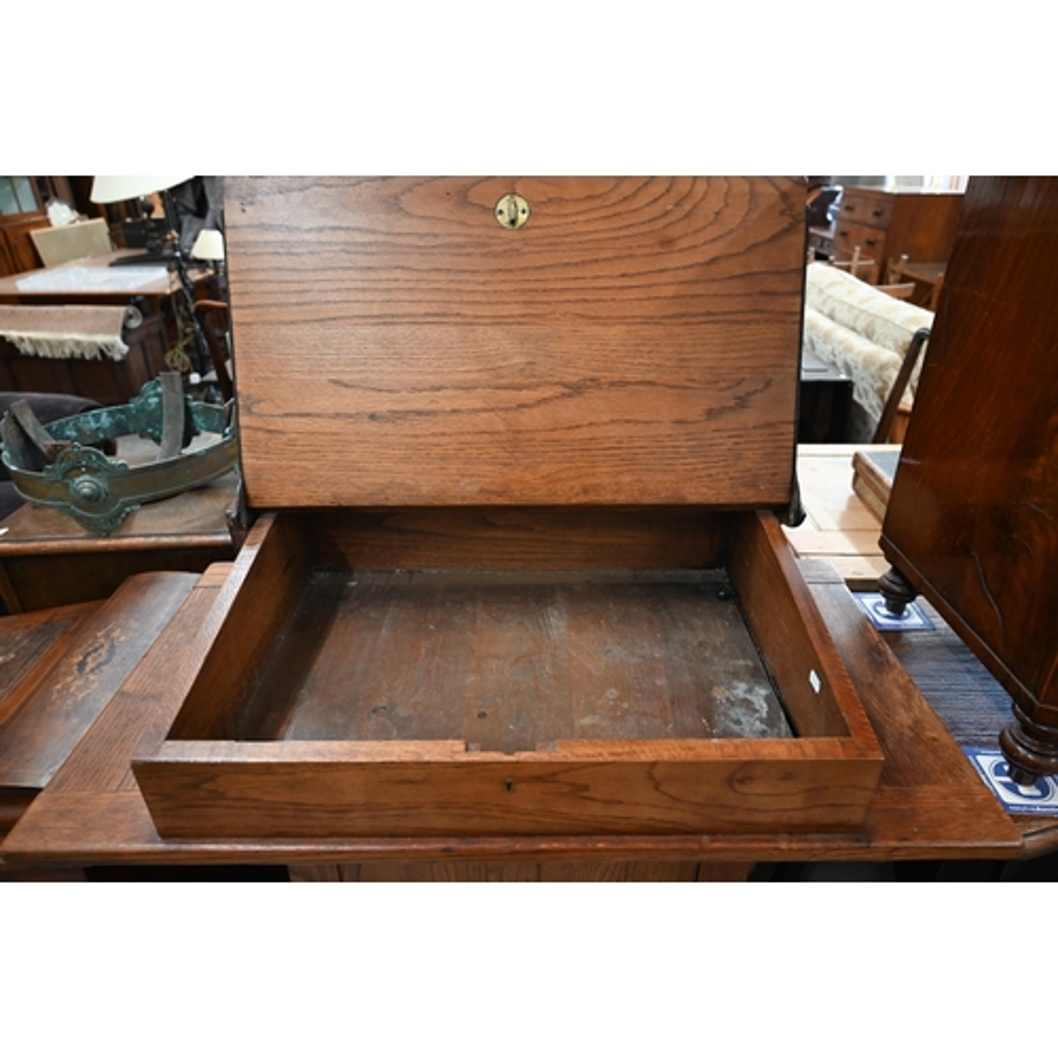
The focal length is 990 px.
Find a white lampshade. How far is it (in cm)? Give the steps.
Position in the image: (130, 187)
Opposite edges: (92, 191), (189, 178)
Span in the image = √((189 − 92)² + (191 − 178)²) = 98 px
Physical span ≈ 36.0 cm
Depth = focal length × physical span ÷ span in the image = 990 × 36.0 ÷ 98 = 363.7 cm
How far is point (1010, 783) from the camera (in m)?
2.021
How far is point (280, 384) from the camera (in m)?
2.146
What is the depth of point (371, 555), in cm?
248.4
